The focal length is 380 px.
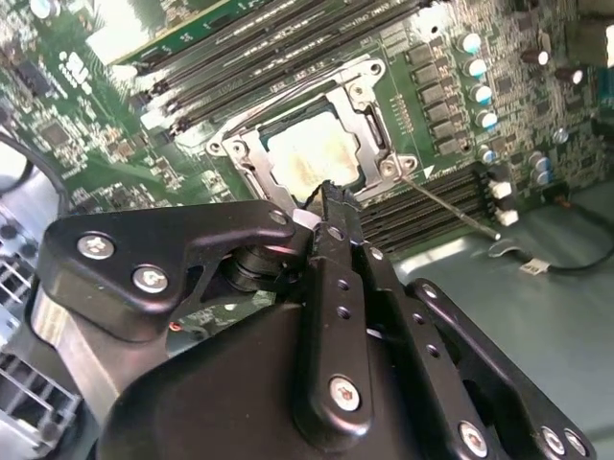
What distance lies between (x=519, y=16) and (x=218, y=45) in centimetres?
14.4

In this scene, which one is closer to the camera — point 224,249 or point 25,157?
point 224,249

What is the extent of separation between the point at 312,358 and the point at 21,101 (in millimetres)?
215

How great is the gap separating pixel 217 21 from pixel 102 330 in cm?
14.4

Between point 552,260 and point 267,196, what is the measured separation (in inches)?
6.24

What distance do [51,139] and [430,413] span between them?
8.93 inches

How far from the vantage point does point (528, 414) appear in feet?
0.268

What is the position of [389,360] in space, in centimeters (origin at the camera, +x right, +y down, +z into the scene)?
(1.9, 3.0, 8.5)

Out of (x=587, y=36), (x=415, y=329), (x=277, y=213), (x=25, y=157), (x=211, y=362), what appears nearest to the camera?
(x=211, y=362)

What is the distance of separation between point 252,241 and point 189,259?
0.022m

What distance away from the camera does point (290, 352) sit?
0.074 m

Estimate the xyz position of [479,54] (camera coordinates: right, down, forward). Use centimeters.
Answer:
(8.6, -8.6, 18.7)

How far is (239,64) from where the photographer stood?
0.186 m

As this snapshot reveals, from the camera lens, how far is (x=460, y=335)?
0.103 m

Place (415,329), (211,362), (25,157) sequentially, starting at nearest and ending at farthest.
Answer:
(211,362) → (415,329) → (25,157)

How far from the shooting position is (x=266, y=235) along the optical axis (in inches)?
4.07

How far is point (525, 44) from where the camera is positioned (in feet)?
0.605

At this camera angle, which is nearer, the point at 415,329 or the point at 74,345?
the point at 74,345

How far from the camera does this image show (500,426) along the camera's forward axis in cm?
8.6

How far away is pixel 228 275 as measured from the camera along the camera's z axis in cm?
10.7

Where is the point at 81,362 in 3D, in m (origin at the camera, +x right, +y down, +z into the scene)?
(-0.039, 0.024, 0.066)

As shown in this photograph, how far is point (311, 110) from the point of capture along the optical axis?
0.196 m

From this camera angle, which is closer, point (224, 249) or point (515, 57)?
point (224, 249)
